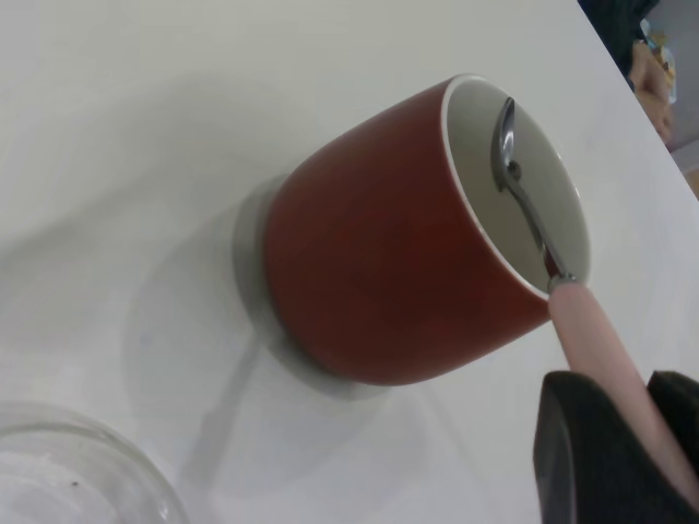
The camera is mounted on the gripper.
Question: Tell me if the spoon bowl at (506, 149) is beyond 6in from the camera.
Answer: yes

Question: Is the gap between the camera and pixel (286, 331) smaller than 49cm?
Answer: yes

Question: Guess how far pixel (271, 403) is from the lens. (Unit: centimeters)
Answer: about 22.7cm

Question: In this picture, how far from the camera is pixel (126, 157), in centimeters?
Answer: about 22.4cm

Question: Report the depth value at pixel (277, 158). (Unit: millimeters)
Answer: about 277mm

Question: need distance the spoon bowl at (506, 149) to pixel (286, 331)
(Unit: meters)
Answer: about 0.103m

